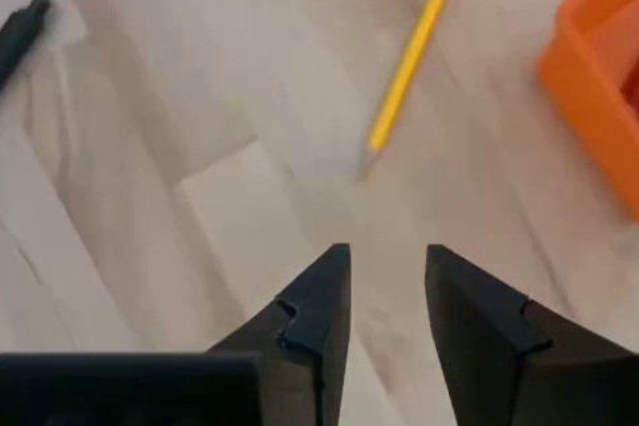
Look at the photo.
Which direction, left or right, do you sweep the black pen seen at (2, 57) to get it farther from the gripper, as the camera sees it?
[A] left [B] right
[A] left
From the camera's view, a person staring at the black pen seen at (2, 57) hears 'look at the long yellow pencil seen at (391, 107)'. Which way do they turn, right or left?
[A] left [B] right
[B] right
